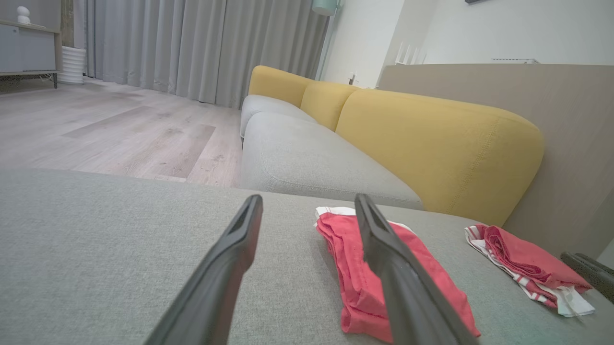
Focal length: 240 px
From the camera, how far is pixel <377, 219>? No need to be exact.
That's 3 inches.

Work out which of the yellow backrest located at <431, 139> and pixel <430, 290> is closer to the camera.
Pixel <430, 290>, I think.

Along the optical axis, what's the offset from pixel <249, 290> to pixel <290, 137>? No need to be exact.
Pixel <290, 137> is 29 inches farther back.

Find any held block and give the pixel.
I can't tell, because I don't see any held block.

